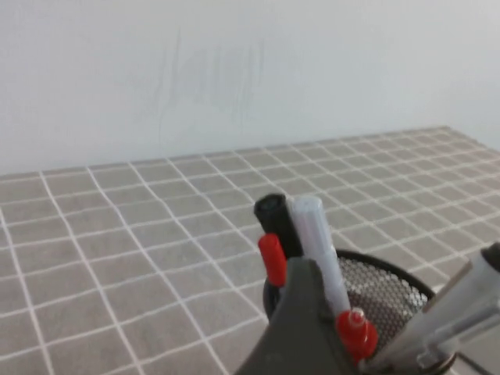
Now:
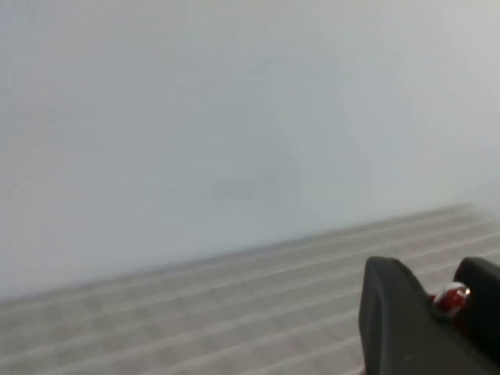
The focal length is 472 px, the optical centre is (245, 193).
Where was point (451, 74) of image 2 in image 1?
out of view
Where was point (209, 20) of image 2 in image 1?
out of view
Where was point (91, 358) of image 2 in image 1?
out of view
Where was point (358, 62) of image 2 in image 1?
out of view
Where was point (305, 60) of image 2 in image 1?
out of view
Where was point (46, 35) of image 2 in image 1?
out of view
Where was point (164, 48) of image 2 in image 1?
out of view
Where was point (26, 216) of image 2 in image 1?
out of view
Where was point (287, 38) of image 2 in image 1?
out of view
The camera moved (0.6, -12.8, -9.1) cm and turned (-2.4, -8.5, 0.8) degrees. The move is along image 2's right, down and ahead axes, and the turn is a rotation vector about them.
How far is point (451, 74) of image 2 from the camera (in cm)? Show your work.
Match in image 1: out of view, so can't triangulate
Estimated depth ≈ 63.1 cm
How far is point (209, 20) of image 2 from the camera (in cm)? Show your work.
Match in image 1: out of view, so can't triangulate
Estimated depth ≈ 47.6 cm
